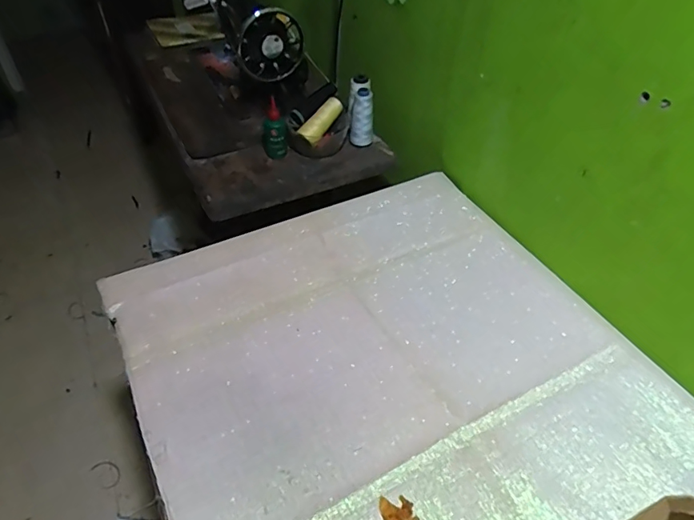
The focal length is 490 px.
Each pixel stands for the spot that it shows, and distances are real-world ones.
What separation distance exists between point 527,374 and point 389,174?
47.0cm

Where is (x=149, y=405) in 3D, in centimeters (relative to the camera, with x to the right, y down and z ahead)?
(-23.7, 17.4, 58.4)

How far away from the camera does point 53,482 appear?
1.20 meters

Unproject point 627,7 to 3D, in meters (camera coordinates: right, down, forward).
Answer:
(0.298, -0.268, 0.519)

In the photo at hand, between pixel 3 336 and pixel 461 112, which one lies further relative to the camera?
pixel 3 336

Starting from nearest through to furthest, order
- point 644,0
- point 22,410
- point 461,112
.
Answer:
point 644,0 < point 461,112 < point 22,410

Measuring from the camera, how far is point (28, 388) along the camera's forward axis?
1.39 m

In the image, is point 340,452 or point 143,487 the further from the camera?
point 143,487

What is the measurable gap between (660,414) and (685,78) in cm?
37.8

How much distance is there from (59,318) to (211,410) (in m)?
1.22

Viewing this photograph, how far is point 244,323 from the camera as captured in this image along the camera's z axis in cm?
67.6

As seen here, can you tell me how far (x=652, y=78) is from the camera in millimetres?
520

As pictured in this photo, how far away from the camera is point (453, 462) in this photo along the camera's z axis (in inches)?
21.55

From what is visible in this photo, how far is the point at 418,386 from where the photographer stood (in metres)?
0.61

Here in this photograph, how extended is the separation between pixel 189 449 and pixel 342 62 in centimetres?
81.3

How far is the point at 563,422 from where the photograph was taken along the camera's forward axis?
580mm

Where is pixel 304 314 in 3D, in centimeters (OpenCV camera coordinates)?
(-6.0, 7.6, 69.1)

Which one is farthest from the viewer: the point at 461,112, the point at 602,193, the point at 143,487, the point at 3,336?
the point at 3,336

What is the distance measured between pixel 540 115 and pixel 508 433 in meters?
0.41

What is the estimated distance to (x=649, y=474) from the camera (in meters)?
0.54

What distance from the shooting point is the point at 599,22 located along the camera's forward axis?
1.809 feet

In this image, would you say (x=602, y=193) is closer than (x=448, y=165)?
Yes

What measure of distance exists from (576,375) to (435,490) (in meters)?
0.24
